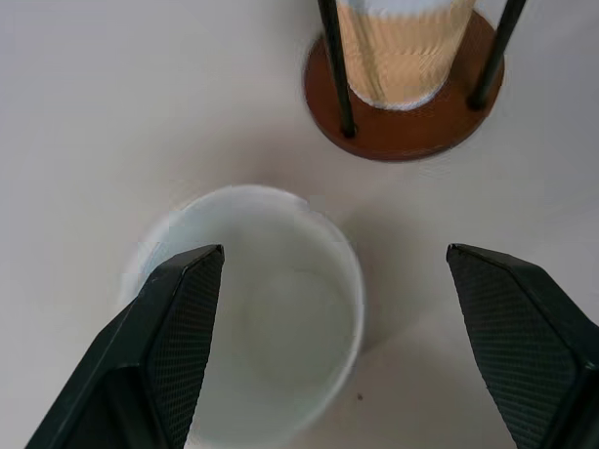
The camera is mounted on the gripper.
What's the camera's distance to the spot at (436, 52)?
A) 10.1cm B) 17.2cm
B)
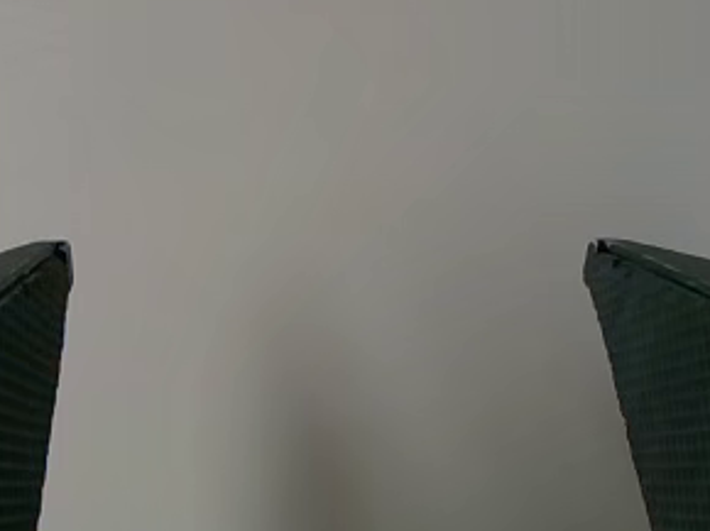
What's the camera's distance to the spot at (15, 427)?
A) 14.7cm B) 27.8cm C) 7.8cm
C)
